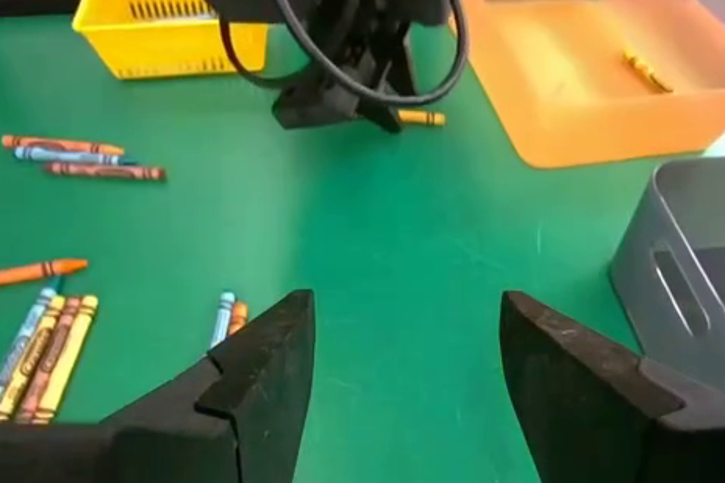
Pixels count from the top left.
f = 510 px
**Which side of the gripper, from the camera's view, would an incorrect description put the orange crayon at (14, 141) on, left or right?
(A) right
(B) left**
A

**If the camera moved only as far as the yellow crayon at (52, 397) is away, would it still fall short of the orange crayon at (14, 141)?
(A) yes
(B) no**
A

